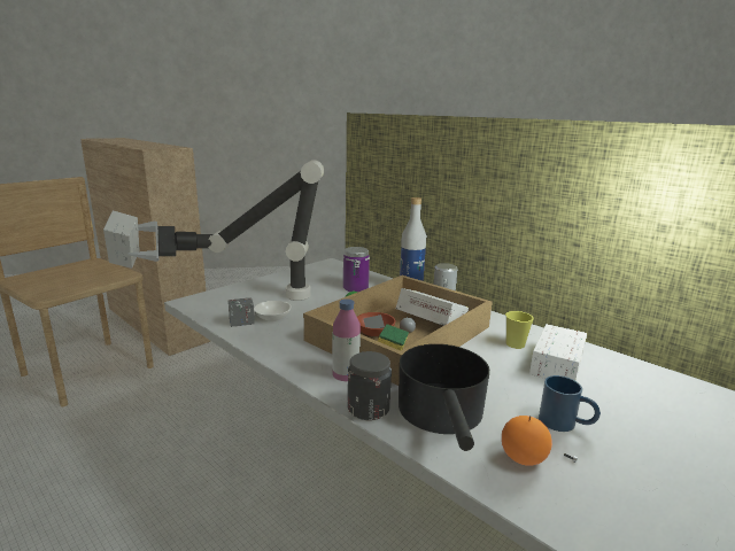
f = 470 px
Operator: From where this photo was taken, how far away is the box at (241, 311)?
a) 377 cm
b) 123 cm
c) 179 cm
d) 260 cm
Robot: b)
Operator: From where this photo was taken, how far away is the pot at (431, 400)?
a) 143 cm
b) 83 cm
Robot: b)
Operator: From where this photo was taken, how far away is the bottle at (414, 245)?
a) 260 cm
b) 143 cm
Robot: b)
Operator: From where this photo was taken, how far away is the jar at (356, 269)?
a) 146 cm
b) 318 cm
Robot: a)
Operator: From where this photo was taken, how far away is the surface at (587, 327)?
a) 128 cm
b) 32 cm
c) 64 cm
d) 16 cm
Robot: a)
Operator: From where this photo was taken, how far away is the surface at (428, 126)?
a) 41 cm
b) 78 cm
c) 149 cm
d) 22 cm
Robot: c)
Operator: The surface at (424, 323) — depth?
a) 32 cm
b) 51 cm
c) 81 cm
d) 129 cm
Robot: d)
